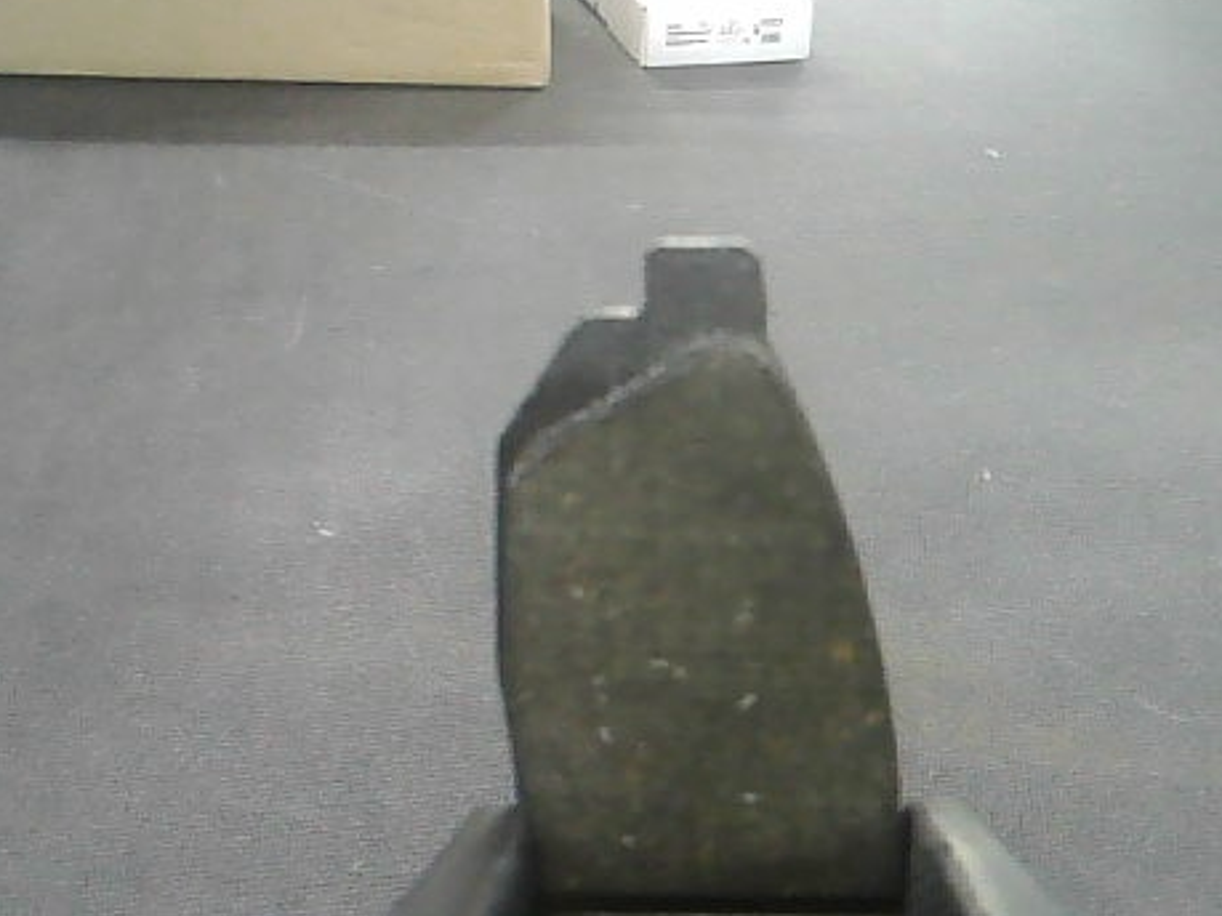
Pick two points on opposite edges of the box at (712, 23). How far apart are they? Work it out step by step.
Actual size: about 15.9 cm
Edges: (608, 23), (810, 23)
Apparent size = 810 - 608 = 202 px
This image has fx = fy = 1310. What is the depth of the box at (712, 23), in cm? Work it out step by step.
Distance = focal length * actual size / apparent size = 1310 * 15.9 / 202 = 103.1 cm
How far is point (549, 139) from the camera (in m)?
0.87
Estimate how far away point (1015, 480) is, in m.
0.57
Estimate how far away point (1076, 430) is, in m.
0.61
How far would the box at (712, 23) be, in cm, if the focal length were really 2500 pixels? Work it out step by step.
Distance = focal length * actual size / apparent size = 2500 * 15.9 / 202 = 196.8 cm
